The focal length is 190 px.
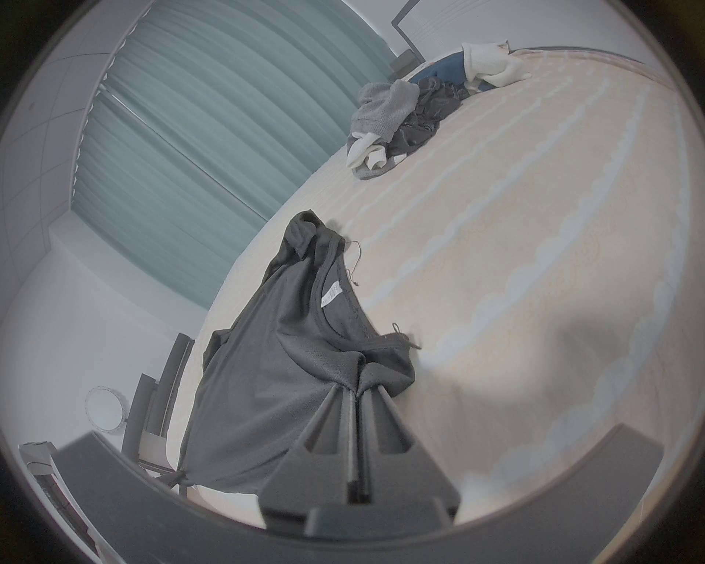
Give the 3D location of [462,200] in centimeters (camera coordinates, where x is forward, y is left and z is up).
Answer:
(15.6, -10.3, 7.6)

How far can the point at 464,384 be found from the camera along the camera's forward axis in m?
0.09

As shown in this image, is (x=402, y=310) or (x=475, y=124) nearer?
(x=402, y=310)

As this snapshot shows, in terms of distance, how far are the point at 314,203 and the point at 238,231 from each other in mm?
1477

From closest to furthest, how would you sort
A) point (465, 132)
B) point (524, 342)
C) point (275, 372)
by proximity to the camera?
point (524, 342) < point (275, 372) < point (465, 132)

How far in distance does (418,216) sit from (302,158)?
1.50 meters

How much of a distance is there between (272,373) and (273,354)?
0.091ft

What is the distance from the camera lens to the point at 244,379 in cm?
23.0

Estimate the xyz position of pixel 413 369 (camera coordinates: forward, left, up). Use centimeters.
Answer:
(11.0, -3.8, -5.5)

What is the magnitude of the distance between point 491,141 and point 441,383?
10.56 inches

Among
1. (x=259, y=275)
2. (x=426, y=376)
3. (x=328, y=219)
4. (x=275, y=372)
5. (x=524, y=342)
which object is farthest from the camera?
(x=259, y=275)

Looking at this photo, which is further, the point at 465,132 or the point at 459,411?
the point at 465,132

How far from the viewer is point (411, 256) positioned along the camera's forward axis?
0.17 metres

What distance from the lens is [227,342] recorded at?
375 mm

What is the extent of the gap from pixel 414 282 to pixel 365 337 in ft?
0.19

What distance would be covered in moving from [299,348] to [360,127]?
1.148 feet

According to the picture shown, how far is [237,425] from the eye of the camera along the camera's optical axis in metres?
0.17

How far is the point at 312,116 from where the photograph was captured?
1103 millimetres

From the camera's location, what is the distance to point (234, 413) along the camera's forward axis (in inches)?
7.67

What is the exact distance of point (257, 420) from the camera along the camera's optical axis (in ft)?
0.51

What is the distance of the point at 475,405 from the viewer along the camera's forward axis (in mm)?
77

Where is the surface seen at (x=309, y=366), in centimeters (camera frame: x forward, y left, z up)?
(13.9, 3.3, -6.6)
